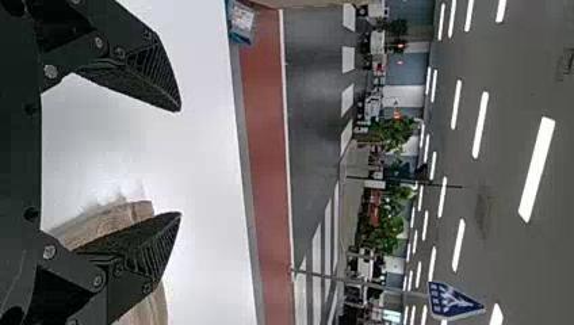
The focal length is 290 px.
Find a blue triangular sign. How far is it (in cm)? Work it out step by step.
Pixel: (452, 306)
Edge pixels: (429, 301), (477, 301)
Apparent span = 477 − 429 = 48 px
True span ≈ 45.8 cm
Distance from the camera = focal length × true span ÷ apparent span = 290 × 45.8 ÷ 48 = 276.7 cm
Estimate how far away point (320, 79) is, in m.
4.365
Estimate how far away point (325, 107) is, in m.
4.906
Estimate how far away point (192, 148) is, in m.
0.332
